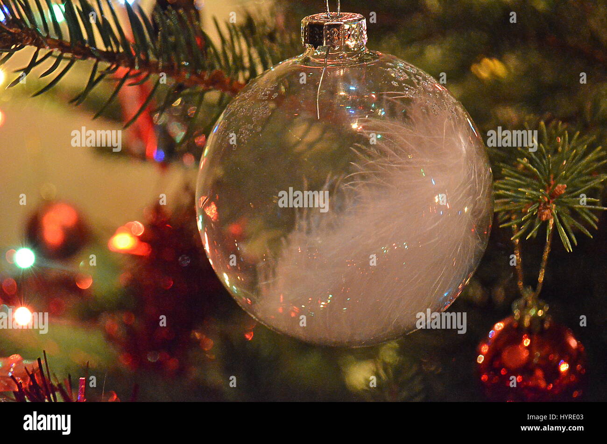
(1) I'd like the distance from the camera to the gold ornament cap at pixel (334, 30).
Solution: About 24.0 centimetres.
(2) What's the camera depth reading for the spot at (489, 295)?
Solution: About 34.1 centimetres.
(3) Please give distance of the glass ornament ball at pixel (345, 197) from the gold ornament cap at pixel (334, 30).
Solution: About 4.6 centimetres.
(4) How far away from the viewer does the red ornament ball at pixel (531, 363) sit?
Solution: About 30.0 centimetres.
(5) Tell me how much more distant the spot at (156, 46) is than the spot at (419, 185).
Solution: About 5.2 centimetres.
